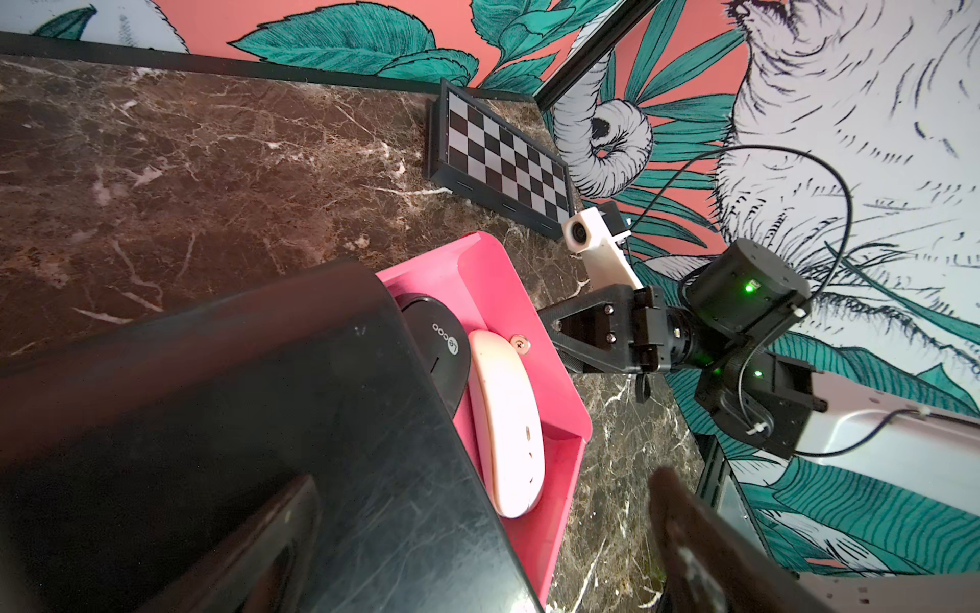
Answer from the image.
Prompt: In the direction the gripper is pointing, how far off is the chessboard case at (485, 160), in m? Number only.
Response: 0.409

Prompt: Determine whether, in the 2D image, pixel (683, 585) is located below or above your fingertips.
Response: below

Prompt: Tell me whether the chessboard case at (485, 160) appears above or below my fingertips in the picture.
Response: above

